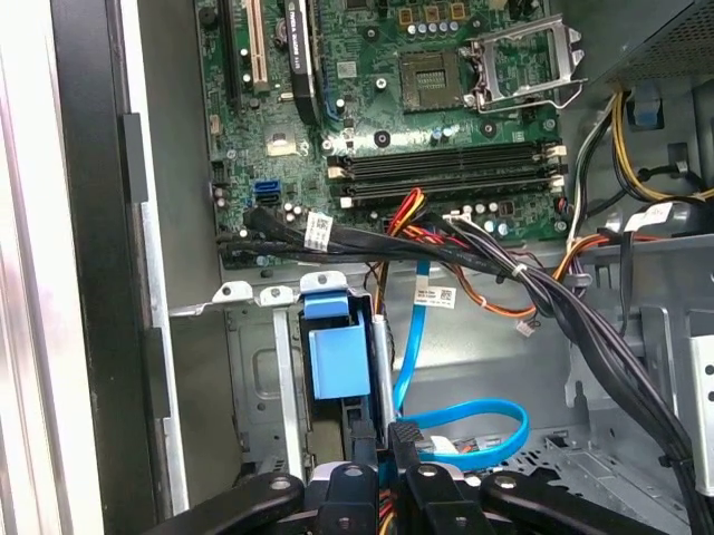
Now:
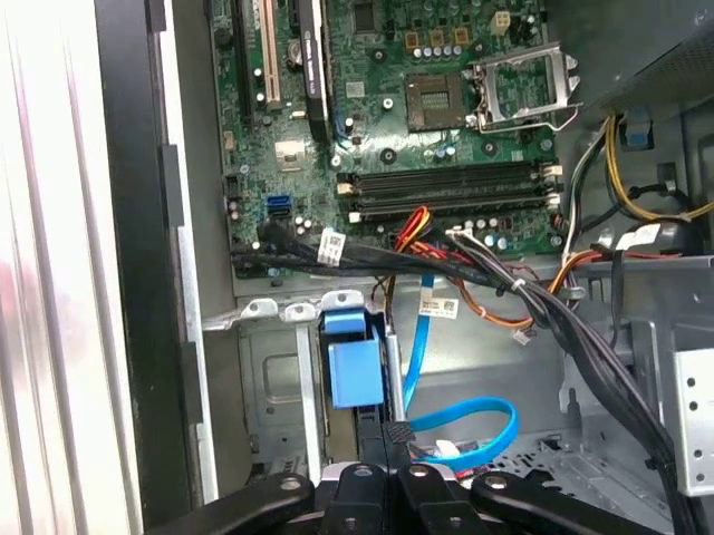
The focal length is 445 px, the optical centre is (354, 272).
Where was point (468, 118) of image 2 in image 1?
[465, 98]
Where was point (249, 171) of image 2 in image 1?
[236, 156]
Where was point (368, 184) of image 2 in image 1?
[361, 168]
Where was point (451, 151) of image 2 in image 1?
[448, 132]
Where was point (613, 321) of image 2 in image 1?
[622, 311]
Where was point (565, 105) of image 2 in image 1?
[568, 81]
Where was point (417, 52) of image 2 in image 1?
[412, 29]
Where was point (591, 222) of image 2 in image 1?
[598, 206]
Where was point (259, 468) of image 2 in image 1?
[249, 467]
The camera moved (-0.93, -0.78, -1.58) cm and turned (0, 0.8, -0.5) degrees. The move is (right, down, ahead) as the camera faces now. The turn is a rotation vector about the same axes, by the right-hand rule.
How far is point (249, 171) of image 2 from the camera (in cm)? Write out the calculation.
Match in image 1: (236, 156)
Lens distortion: small
With the camera's turn undone = (236, 156) rotated by (0, -0.8, 0.5) degrees = (230, 155)
Shift in x = 230 - 249 = -19 px
Pixels from centre = 230 - 354 = -124 px
Depth = (focal length · move right - pixels from centre · move ahead) / shift = (445 · (-0.93) - (-124) · (-1.58)) / (-19) = (-413.85 - 195.92) / (-19) = -609.77 / (-19) = 32.1 cm
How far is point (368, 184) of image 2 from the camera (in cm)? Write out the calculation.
Match in image 1: (361, 168)
Lens distortion: small
With the camera's turn undone = (361, 168) rotated by (0, -0.8, 0.5) degrees = (356, 168)
Shift in y = 168 - 184 = -16 px
Pixels from centre = 168 - 272 = -104 px
Depth = (focal length · move down - pixels from centre · move ahead) / shift = (445 · (-0.78) - (-104) · (-1.58)) / (-16) = (-347.1 - 164.32) / (-16) = -511.42 / (-16) = 32.0 cm
